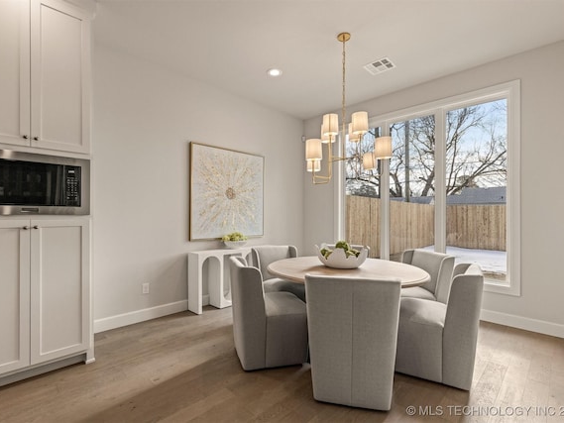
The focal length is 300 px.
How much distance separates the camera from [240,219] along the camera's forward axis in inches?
162

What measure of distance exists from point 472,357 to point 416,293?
2.47 feet

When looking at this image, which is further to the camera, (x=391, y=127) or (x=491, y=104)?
(x=391, y=127)

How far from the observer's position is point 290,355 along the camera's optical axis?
88.4 inches

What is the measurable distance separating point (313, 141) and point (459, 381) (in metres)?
2.01

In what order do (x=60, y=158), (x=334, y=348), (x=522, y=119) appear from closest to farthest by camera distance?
(x=334, y=348) < (x=60, y=158) < (x=522, y=119)

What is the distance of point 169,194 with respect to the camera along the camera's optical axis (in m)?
3.40

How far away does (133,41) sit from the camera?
2.84 meters

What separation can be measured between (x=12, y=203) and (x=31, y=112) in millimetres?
619

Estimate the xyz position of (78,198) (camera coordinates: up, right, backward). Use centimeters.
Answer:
(9, -150, -219)

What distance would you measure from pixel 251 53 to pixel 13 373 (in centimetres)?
325

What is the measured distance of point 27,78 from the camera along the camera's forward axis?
1.96 metres

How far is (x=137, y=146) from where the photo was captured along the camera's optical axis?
314cm

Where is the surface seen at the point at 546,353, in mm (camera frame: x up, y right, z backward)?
(-1164, 2169, -2587)

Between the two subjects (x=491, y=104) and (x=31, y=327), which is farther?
(x=491, y=104)

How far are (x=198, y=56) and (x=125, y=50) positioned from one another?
2.36 ft

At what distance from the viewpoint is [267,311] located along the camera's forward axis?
86.6 inches

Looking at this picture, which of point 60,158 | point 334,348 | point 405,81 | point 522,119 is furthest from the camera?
point 405,81

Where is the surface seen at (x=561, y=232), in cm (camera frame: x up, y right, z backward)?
(-20, 261, -296)

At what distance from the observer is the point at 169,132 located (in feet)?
11.2

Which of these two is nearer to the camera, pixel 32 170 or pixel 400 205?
pixel 32 170

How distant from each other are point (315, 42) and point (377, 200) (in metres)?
2.33

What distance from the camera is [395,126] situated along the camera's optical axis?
167 inches
